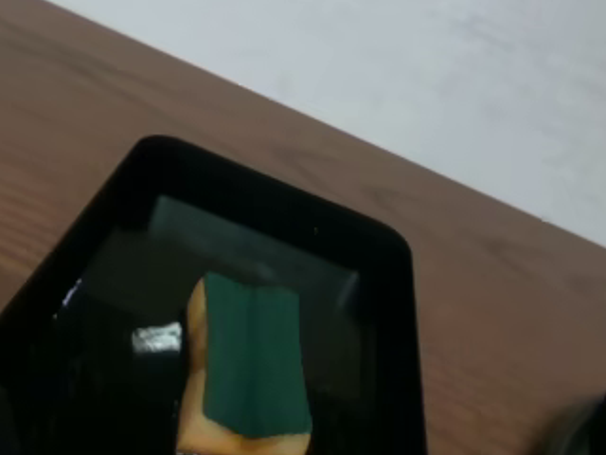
1. Which way is the green sponge at pixel (x=254, y=397), left or right of the gripper jaws?
left
